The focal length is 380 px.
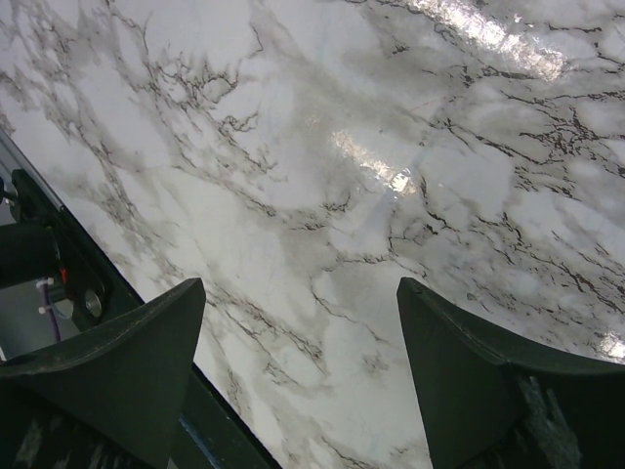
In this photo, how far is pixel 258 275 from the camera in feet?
0.857

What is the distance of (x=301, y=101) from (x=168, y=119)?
118 mm

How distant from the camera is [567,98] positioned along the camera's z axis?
0.476ft

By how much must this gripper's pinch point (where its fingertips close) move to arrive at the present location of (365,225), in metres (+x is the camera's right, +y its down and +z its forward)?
(0.033, -0.026, 0.057)

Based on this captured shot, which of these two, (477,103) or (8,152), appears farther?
(8,152)

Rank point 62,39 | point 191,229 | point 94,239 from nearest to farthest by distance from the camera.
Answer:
point 191,229
point 62,39
point 94,239

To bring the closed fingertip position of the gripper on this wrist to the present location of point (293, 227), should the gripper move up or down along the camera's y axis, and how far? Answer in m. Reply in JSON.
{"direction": "up", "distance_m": 0.025}

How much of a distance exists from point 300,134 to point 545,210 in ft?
0.420

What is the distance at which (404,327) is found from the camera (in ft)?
0.460

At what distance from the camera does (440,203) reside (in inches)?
7.14

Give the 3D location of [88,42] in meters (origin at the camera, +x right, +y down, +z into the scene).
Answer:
(-0.185, -0.158, 0.309)

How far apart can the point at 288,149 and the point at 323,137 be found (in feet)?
0.083

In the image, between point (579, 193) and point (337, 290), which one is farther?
point (337, 290)

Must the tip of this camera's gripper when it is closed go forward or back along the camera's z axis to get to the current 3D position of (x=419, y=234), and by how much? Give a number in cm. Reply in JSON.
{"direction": "forward", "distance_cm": 4.2}

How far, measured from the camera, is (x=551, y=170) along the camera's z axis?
0.153m

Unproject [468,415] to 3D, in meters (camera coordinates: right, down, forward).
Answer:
(0.033, 0.039, 0.082)

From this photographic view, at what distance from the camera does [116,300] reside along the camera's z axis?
0.381m

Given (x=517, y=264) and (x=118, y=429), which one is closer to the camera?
(x=118, y=429)

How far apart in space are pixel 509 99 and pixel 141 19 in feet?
0.821

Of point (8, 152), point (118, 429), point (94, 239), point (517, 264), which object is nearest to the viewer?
point (118, 429)

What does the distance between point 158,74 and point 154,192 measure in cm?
8.9

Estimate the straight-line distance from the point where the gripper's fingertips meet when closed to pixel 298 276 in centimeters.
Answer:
9.3

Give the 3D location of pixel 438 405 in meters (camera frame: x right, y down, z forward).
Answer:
(0.033, 0.045, 0.101)

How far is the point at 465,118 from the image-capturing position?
167mm

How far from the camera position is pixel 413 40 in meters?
0.171

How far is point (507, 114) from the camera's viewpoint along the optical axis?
0.516ft

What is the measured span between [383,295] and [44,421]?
17.0 cm
